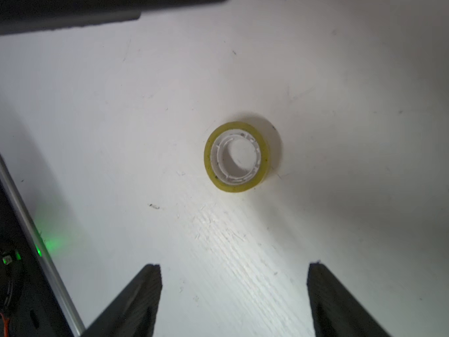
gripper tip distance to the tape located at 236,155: 8.0 centimetres
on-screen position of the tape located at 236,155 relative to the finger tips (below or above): above
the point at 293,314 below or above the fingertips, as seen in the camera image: below
